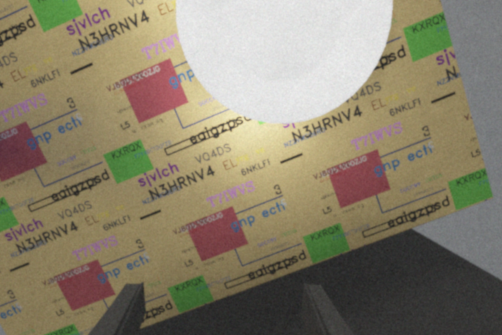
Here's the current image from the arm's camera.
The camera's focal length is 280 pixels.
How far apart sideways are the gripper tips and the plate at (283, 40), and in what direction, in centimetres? 8 right
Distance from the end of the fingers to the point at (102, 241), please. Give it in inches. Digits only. 14
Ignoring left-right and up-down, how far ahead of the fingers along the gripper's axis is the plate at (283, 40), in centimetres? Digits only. 30
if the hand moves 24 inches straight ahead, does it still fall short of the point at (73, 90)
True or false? False
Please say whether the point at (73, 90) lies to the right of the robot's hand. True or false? False
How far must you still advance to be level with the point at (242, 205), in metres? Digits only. 0.27
